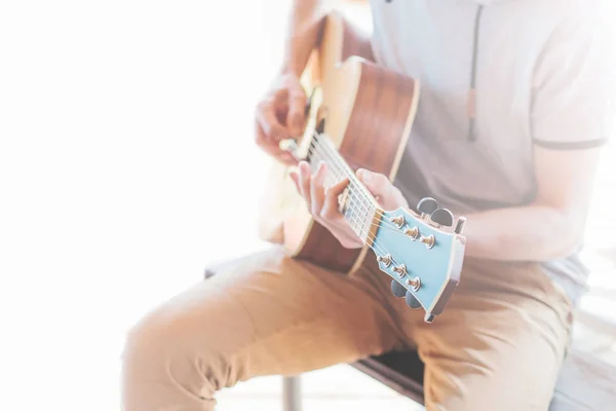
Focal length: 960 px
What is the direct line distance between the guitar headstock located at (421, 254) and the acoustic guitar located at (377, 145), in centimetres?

Best guess: 24.1 centimetres.

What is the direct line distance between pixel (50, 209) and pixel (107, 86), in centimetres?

Best guess: 22.0 centimetres.

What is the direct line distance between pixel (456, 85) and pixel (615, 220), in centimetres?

Best guess: 23.3 centimetres.

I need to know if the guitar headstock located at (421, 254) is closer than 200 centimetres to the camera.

Yes.

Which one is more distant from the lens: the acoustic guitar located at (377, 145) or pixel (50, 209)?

Pixel (50, 209).

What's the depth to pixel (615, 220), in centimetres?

Somewhere near 105.7 centimetres.

